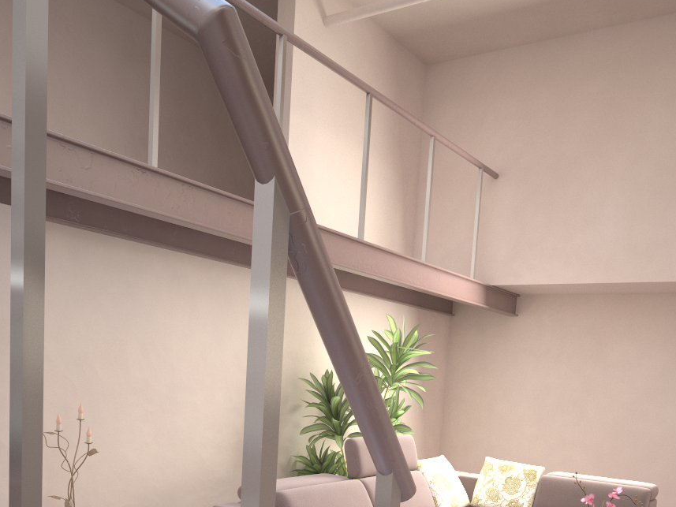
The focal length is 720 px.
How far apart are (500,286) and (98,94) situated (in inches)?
147

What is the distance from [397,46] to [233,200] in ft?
11.5

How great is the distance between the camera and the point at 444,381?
738 centimetres

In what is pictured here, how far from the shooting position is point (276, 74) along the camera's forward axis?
5.82m

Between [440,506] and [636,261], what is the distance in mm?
2590

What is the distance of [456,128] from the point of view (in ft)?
23.2

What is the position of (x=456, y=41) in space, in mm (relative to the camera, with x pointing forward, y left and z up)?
(6876, -1025, 1748)

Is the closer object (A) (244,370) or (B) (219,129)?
(A) (244,370)

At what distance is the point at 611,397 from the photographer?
6.40 metres

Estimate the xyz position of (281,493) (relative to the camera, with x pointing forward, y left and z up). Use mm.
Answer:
(3724, 316, -1270)

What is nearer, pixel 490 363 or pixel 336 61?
pixel 336 61

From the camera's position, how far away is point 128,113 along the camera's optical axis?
667cm

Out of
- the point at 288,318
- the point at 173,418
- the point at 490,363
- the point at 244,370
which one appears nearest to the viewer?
the point at 173,418

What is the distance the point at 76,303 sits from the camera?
13.0ft

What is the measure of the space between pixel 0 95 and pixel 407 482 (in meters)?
5.50

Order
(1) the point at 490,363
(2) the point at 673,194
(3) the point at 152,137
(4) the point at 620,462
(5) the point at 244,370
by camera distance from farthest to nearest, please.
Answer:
1. (1) the point at 490,363
2. (4) the point at 620,462
3. (2) the point at 673,194
4. (5) the point at 244,370
5. (3) the point at 152,137

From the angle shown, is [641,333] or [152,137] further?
[641,333]

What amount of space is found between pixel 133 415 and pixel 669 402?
4.57 meters

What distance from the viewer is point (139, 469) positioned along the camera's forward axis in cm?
415

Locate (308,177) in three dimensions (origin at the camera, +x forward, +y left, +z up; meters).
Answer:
(5.82, 0.23, 0.54)

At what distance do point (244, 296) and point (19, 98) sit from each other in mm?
4040

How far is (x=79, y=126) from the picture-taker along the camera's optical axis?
20.5 ft

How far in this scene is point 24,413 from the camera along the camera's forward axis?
0.94 metres
